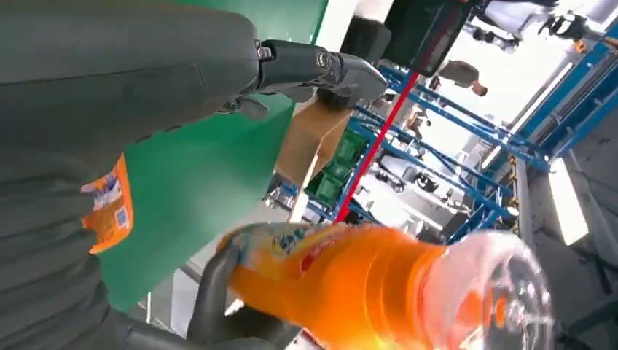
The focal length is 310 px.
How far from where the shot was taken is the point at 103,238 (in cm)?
36.9

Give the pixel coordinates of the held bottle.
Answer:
(379,284)
